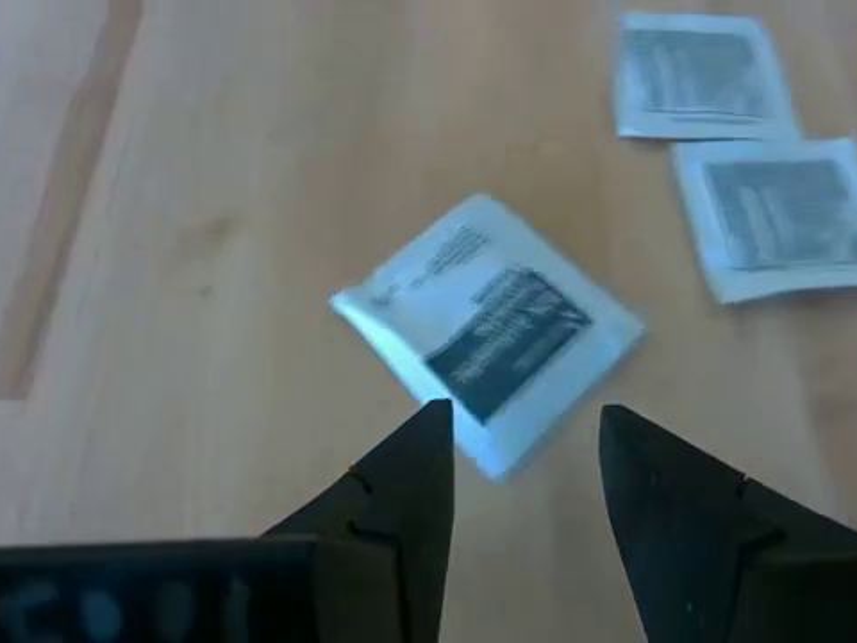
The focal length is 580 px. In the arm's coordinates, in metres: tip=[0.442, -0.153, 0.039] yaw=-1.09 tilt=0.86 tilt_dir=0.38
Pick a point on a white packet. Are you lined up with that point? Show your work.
White packet: at (499, 333)
Spot straight below the gripper: (518, 457)
Gap right in the image: about -0.004 m
Gap up in the image: about 0.029 m
Image right, in the arm's axes = (cos(yaw), sin(yaw)) = (cos(-1.09), sin(-1.09)) = (0.462, -0.887)
Image up, in the arm's axes = (-sin(yaw), cos(yaw)) = (0.887, 0.462)
Move = gap right * image right + gap up * image up = -0.004 * (0.462, -0.887) + 0.029 * (0.887, 0.462) = (0.024, 0.017) m
Goal = tip + move = (0.442, -0.153) + (0.024, 0.017) = (0.466, -0.136) m
Length of the move = sqrt(0.024^2 + 0.017^2) = 0.029 m
Lined up (within 0.02 m)? 0.029 >= 0.02, so no
